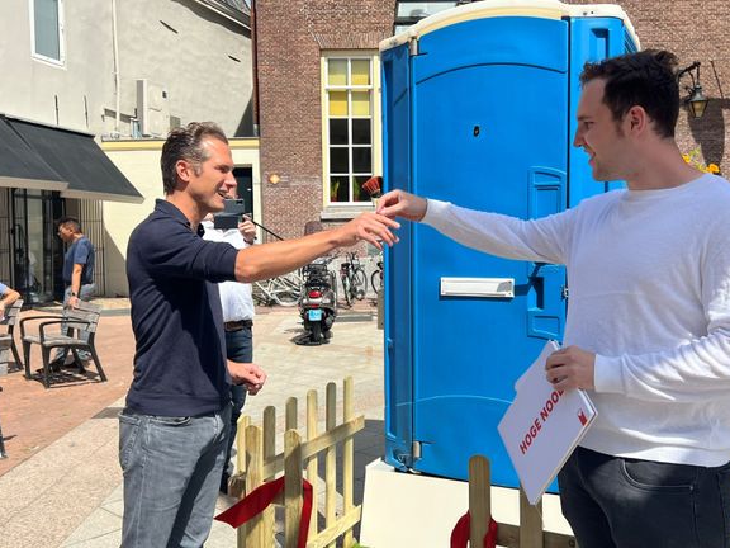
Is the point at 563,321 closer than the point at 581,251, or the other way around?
the point at 581,251

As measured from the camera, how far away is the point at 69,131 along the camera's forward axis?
18.2 metres

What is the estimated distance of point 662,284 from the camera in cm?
174

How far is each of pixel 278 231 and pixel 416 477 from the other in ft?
47.6

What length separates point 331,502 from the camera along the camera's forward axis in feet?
13.0

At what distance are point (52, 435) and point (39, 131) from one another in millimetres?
12207

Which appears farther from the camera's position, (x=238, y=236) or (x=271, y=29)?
(x=271, y=29)

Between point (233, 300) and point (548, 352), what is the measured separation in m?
3.21

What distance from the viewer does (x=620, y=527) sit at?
5.88 feet

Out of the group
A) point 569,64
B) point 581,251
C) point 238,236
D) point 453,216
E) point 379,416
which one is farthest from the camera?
point 379,416

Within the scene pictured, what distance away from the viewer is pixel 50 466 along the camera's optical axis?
5771 millimetres

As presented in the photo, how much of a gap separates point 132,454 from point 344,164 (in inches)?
636

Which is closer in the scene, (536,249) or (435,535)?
(536,249)

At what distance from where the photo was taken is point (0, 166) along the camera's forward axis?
46.9 ft

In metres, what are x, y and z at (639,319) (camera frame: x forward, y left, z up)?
(1.79, -0.68, -0.11)

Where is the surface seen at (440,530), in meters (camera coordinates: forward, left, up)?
(3.85, -0.40, -1.35)

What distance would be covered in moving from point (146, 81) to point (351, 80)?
6498 mm

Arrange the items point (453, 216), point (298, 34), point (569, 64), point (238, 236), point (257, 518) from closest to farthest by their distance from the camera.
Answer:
1. point (453, 216)
2. point (257, 518)
3. point (569, 64)
4. point (238, 236)
5. point (298, 34)

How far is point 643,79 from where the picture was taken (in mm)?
1792

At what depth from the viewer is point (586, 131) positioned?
6.30 feet

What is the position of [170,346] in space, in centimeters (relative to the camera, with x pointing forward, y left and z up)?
(252, 66, -25)

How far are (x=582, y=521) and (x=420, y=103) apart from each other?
2.62 m

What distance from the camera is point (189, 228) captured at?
8.37 feet
